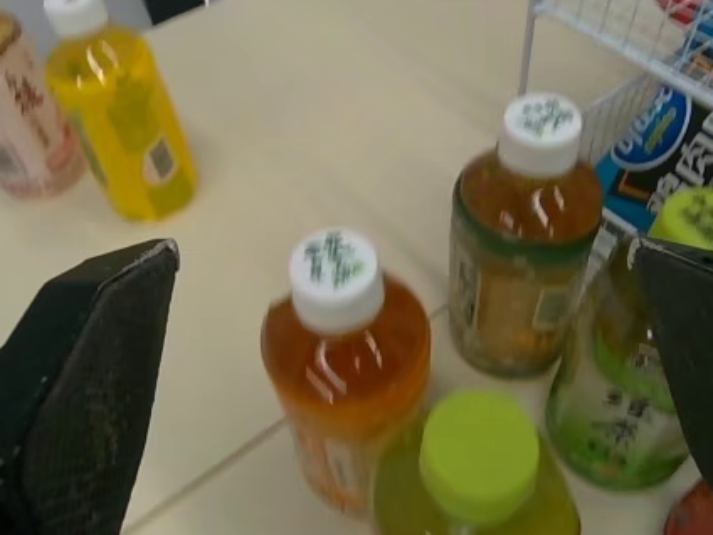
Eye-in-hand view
> The amber tea bottle @ 527,202 — how wide is it in reality? Answer in cm.
roughly 5.9 cm
> Which has more distance from the camera: the yellow bottle @ 105,81 or the amber tea bottle @ 527,202?
the yellow bottle
> depth of the green-capped tea bottle @ 609,413
Answer in cm.
roughly 25.6 cm
